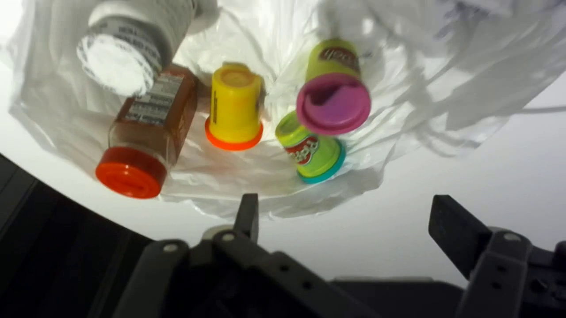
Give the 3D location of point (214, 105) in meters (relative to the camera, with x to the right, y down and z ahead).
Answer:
(-0.055, -0.044, 0.257)

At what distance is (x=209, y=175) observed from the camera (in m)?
0.304

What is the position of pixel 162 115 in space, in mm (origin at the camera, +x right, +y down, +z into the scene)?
(-90, -34, 239)

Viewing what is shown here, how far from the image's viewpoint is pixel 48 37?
0.189 metres

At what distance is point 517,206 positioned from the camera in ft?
1.273

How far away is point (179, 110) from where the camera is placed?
0.248 m

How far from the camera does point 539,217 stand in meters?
0.402

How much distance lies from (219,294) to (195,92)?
7.70 inches

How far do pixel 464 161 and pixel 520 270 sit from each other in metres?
0.276

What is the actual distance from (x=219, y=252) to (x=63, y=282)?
2.308m

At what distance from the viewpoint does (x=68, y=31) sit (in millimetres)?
206

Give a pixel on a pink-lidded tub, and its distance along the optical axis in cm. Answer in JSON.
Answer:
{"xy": [334, 90], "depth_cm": 20.9}

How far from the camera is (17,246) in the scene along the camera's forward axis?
1.940 meters

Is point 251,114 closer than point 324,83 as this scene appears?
No

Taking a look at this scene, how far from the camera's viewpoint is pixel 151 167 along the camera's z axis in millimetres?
224

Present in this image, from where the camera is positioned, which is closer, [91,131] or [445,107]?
[445,107]

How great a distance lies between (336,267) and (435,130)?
447mm

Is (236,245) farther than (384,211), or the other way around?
(384,211)
